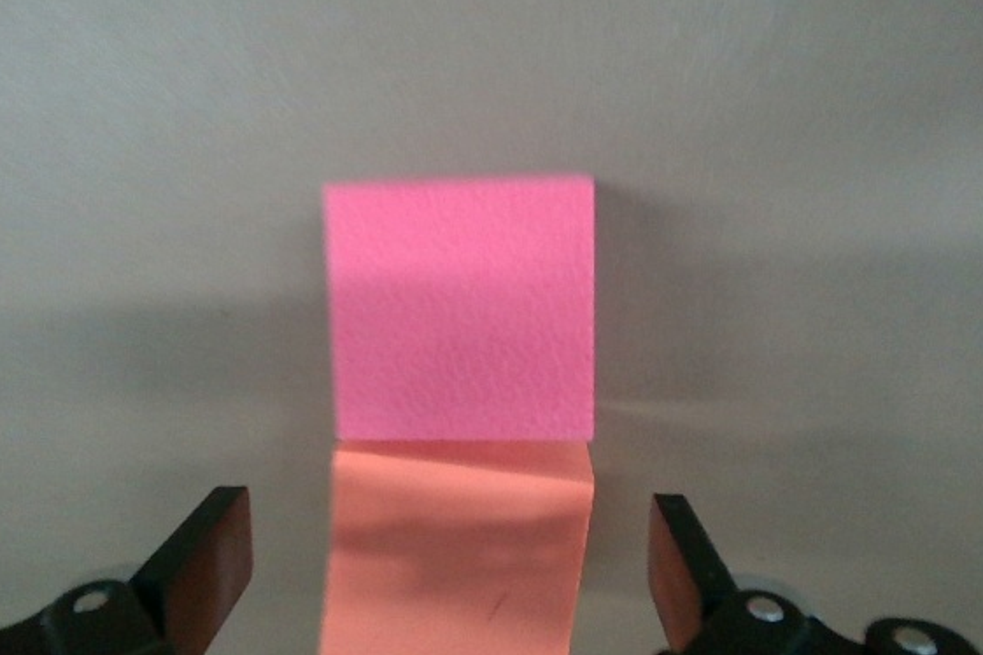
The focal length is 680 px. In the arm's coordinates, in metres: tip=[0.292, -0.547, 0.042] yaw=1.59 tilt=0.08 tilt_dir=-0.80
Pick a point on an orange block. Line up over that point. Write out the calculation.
Orange block: at (454, 554)
Spot straight below the gripper: (451, 526)
Error right in the picture ~ 0.002 m
Error up in the picture ~ -0.001 m
Picture right, in the arm's axes = (cos(yaw), sin(yaw)) = (cos(1.59), sin(1.59)) = (-0.019, 1.000)
Picture up, in the arm's axes = (-sin(yaw), cos(yaw)) = (-1.000, -0.019)
Move = error right * picture right + error up * picture up = 0.002 * (-0.019, 1.000) + (-0.001) * (-1.000, -0.019) = (0.001, 0.002) m
Target = tip + move = (0.292, -0.547) + (0.001, 0.002) = (0.293, -0.545) m
Length of the move = sqrt(0.001**2 + 0.002**2) = 0.002 m
Lined up to begin with (within 0.02 m)? 0.002 < 0.02, so yes
